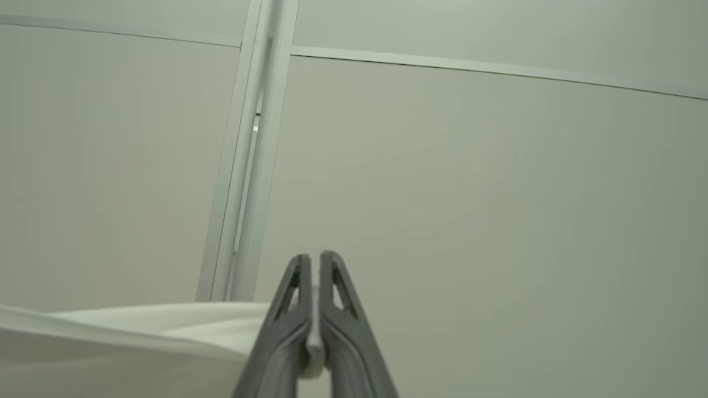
Query: Please estimate how far the plain pale wall near (502,231) lies from the spot at pixel (457,199).
Result: 6.9 centimetres
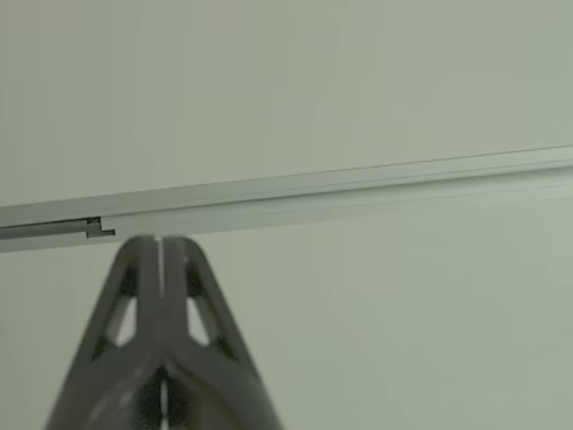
Query: Please estimate how far the spot at pixel (80,257) lies from the metal rail near (463,172).
Result: 46.1 centimetres
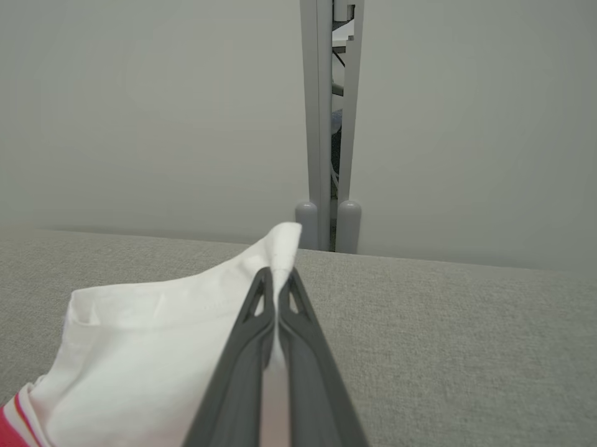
Query: Please estimate how far the spot at pixel (12,34) lies from the spot at pixel (78,36).
Result: 12.8 centimetres
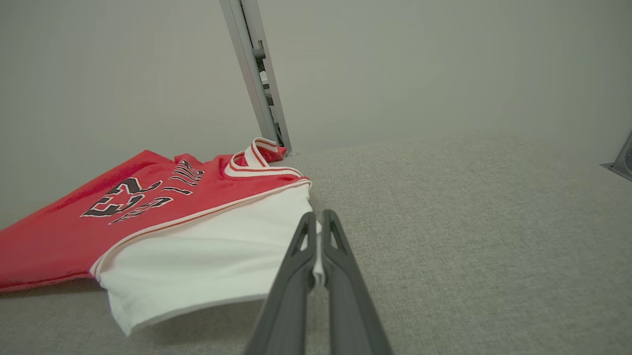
Query: Please estimate how far the spot at pixel (414,339) lies from the metal post near (254,74).
Result: 58.7 centimetres
